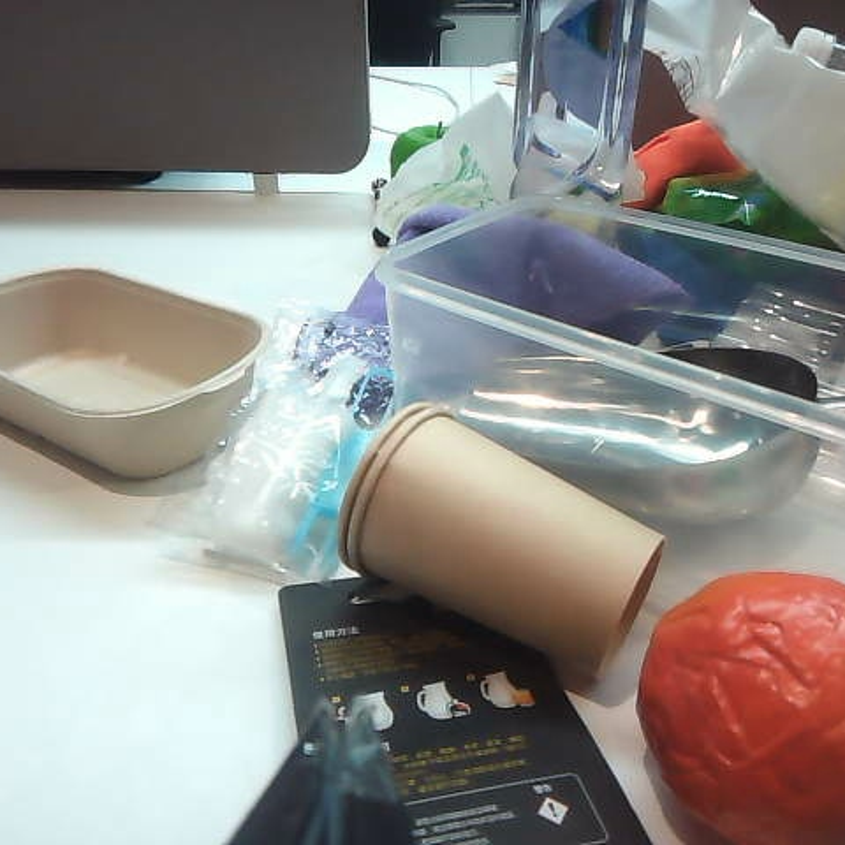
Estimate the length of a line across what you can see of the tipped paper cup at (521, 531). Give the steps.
Physical span ≈ 5.7 cm
Endpoints: (473, 619), (553, 476)
Apparent span = sqrt((553 - 473)^2 + (619 - 476)^2) = 164 px
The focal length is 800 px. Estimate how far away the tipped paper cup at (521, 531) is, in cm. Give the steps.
Depth = focal length * physical span / apparent span = 800 * 5.7 / 164 = 27.8 cm
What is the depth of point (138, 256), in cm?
61.6
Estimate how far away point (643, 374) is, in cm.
27.2
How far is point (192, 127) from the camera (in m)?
0.70
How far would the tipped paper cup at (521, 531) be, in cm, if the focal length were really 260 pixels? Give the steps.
Depth = focal length * physical span / apparent span = 260 * 5.7 / 164 = 9.0 cm
